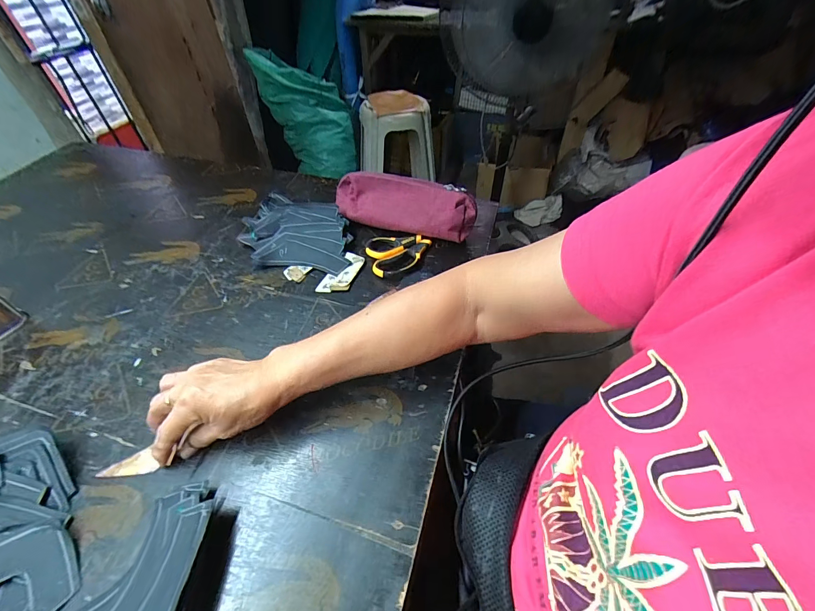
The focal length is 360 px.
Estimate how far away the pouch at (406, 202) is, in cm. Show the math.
Edge pixels: (335, 192), (476, 217)
True span ≈ 23.0 cm
Span in pixels = √((476 − 335)² + (217 − 192)²) = 143 px
Distance = focal length × true span ÷ span in pixels = 360 × 23.0 ÷ 143 = 57.9 cm
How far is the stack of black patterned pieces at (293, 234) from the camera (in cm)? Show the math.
Edge pixels: (244, 229), (349, 240)
True span ≈ 16.9 cm
Span in pixels = √((349 − 244)² + (240 − 229)²) = 106 px
Distance = focal length × true span ÷ span in pixels = 360 × 16.9 ÷ 106 = 57.4 cm
